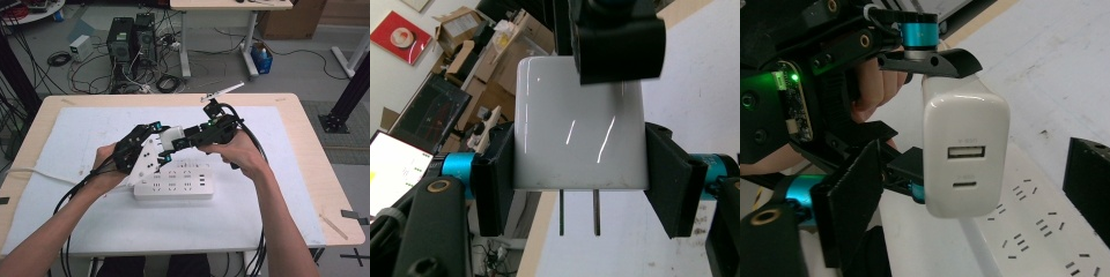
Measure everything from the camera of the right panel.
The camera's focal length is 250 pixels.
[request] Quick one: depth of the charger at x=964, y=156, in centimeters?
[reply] Approximately 9.6 centimeters.
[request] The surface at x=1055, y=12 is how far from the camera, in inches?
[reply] 16.7 inches or so.
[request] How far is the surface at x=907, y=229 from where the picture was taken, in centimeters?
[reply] Maybe 34.1 centimeters.
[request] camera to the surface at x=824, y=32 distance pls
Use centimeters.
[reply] The camera is 13.2 centimeters from the surface at x=824, y=32.
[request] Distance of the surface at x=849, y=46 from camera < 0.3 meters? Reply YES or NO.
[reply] YES
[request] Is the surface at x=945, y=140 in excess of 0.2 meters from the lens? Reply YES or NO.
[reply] NO
